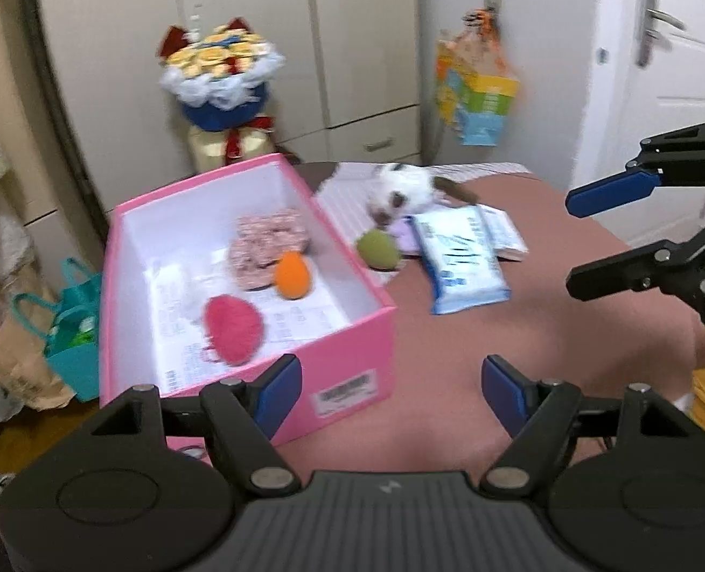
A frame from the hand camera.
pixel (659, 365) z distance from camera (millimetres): 303
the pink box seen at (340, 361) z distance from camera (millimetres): 261
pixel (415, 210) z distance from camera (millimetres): 453
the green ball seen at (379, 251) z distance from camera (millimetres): 429
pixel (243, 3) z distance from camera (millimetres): 800
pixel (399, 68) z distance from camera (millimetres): 1124
